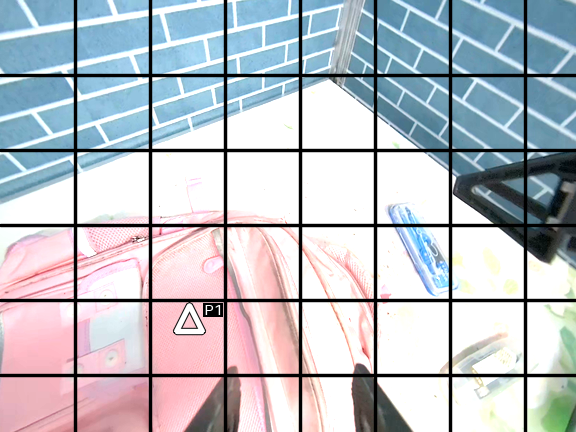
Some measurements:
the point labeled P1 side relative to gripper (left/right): left
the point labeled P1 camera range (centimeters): 23.9
